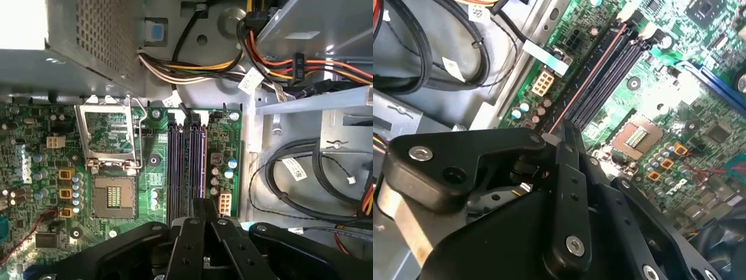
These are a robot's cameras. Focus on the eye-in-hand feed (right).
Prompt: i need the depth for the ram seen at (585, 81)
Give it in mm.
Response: 161 millimetres

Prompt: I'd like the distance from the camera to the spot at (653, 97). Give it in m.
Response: 0.204 metres

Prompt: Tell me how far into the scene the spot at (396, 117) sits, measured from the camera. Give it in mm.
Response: 160 millimetres

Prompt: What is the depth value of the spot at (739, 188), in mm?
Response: 220 millimetres

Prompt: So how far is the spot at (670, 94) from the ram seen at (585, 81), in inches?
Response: 3.6 inches

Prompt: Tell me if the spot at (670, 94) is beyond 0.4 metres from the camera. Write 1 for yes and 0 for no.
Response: 0

